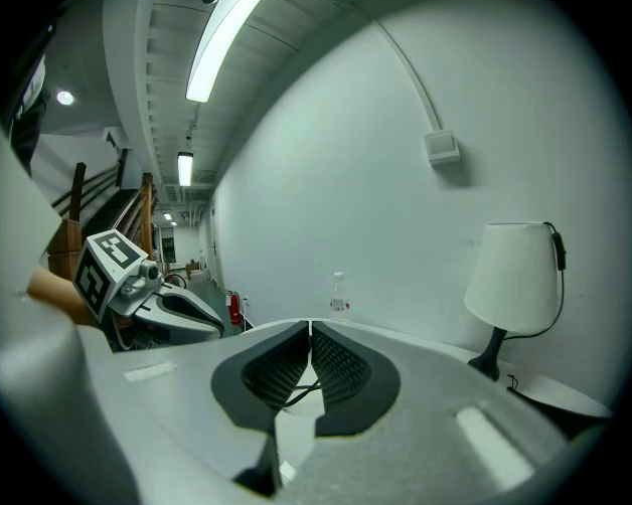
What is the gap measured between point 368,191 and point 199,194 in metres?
4.421

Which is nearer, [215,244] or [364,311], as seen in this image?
[364,311]

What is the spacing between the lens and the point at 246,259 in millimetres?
1467

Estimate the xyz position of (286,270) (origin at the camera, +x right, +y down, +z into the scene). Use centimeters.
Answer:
(-18.4, 11.0, 93.1)

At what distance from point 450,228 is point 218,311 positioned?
2912mm

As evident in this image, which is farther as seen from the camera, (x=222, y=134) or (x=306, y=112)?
(x=222, y=134)

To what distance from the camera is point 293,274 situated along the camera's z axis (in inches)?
34.70

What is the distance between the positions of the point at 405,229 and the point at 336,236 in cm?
27.2

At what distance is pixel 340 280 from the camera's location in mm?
482

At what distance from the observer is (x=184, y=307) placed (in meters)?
0.169

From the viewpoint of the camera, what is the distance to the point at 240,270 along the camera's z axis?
1.684m

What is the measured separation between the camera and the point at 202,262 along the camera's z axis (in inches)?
169.21

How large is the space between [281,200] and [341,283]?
2.169 feet

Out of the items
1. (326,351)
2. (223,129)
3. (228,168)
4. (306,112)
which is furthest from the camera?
(228,168)

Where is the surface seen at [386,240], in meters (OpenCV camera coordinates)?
(0.235, -0.038, 0.478)

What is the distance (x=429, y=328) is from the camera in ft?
1.289

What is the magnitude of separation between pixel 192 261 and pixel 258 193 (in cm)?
476.9

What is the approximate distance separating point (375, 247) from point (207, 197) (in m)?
4.484

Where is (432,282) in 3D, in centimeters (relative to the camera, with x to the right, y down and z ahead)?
(34.4, 8.9, 38.7)

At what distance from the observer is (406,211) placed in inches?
16.62

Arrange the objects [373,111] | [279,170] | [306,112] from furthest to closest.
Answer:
1. [279,170]
2. [306,112]
3. [373,111]

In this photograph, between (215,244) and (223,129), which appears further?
(215,244)

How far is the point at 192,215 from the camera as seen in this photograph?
374.0cm
